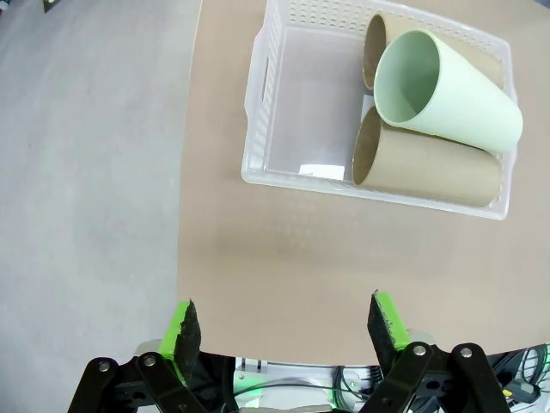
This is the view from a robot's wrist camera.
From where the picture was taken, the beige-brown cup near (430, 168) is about 261 millimetres away.
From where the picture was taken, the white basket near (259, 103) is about 292 millimetres away.
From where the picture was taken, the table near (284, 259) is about 364 millimetres away.
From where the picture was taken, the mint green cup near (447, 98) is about 190 millimetres away.
